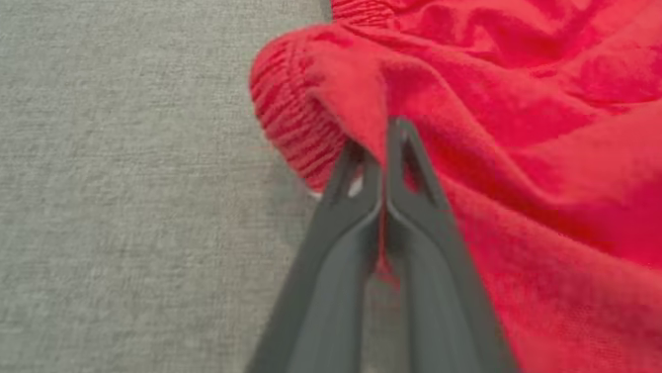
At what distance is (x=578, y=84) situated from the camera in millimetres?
160

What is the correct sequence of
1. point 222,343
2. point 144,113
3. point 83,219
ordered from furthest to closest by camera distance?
point 144,113, point 83,219, point 222,343

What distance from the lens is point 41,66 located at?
0.619 feet

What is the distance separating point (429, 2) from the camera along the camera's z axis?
172 mm

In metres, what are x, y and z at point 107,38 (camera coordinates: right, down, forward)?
(-0.092, -0.061, 0.197)

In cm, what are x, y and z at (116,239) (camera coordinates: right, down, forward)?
(-6.0, 1.5, 14.5)

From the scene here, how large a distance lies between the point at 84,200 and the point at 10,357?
45mm

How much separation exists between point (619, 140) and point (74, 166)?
6.51 inches

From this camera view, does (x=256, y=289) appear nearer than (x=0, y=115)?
Yes

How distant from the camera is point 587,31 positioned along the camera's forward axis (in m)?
0.175

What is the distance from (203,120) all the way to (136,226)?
4.2 cm

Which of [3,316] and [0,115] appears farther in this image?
[0,115]

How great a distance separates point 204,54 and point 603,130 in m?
0.145

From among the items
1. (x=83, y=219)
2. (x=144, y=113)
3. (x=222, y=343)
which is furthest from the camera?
(x=144, y=113)

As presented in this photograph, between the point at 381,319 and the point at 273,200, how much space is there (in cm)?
4.7

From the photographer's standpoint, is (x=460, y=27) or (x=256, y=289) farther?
(x=460, y=27)

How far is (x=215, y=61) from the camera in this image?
185 mm

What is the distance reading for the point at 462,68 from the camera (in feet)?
0.469

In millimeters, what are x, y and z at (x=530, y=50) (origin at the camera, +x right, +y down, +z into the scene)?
(75, -51, 171)

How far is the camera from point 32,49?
195 millimetres

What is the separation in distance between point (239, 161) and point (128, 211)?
0.115 feet

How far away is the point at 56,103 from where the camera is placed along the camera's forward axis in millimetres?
177

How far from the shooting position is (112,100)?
0.176m
